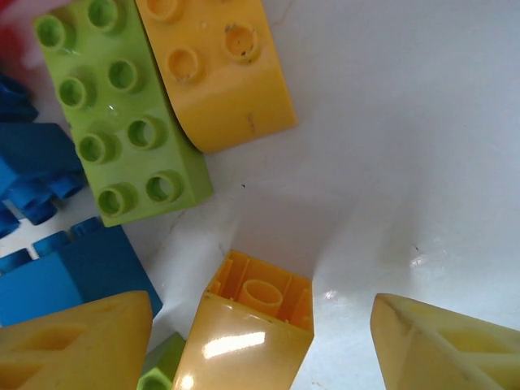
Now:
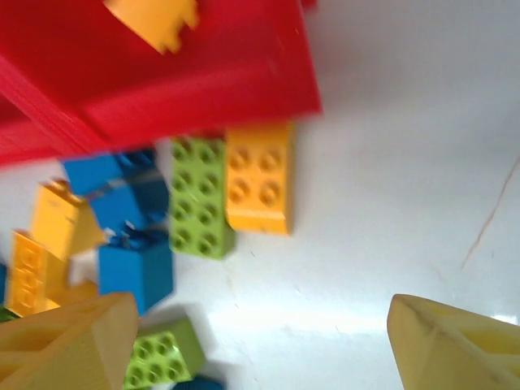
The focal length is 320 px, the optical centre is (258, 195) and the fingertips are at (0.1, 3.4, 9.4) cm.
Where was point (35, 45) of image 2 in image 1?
out of view
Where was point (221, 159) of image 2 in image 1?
[134, 8]
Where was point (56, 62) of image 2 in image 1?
out of view
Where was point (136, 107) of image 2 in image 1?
out of view
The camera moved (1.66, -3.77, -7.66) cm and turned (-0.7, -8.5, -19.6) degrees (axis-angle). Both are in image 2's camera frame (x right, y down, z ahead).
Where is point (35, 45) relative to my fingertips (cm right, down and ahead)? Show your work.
Same point in image 1: out of view, so can't triangulate
Depth by eye ~ 13.4 cm
Right of the camera ~ -9.5 cm
Down from the camera ~ -6.3 cm
From the fingertips = (right, down, depth) - fingertips = (-9.5, -6.3, 13.4) - (0.1, 3.4, 9.4) = (-9.6, -9.7, 4.0) cm
Between the fingers? no
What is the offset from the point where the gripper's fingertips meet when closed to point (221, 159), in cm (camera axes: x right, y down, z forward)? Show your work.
Same point in image 1: (134, 8)
Lens distortion: small
With the camera's turn undone = (134, 8) rotated by (0.7, 8.5, 19.6) degrees = (252, -14)
Disparity in y = -14 - 159 = -173 px
Pixels from centre = -14 - 195 = -209 px
Depth = (focal length * move down - pixels from centre * move ahead) / disparity = (320 * (-3.77) - (-209) * (-7.66)) / (-173) = (-1206.4 - 1600.94) / (-173) = -2807.34 / (-173) = 16.2 cm
Right of the camera = (x - centre x) * depth / focal length = (221 - 258) * 16.2 / 320 = -1.9 cm
Down from the camera = (y - centre y) * depth / focal length = (159 - 195) * 16.2 / 320 = -1.8 cm
From the fingertips = (right, down, depth) - fingertips = (-1.9, -1.8, 16.2) - (0.1, 3.4, 9.4) = (-2.0, -5.2, 6.8) cm
Between the fingers? no
